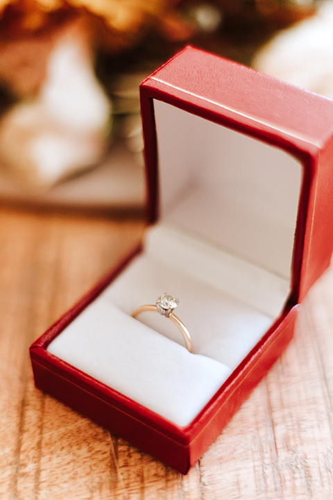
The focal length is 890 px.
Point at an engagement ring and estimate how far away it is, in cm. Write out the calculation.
Location: (168, 312)
Edges: (155, 303), (192, 346)
Size in pixels = sqrt((192 - 155)^2 + (346 - 303)^2) = 57 px
Physical size: about 1.4 cm
Distance from the camera = focal length * physical size / size in pixels = 890 * 1.4 / 57 = 21.9 cm
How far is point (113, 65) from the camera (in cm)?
31.1
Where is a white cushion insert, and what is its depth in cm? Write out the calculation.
Location: (139, 362)
Edges: (68, 327), (211, 396)
Size in pixels = sqrt((211 - 68)^2 + (396 - 327)^2) = 159 px
Physical size: about 3.9 cm
Distance from the camera = focal length * physical size / size in pixels = 890 * 3.9 / 159 = 21.8 cm
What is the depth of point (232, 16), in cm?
30.4
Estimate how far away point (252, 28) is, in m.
0.31
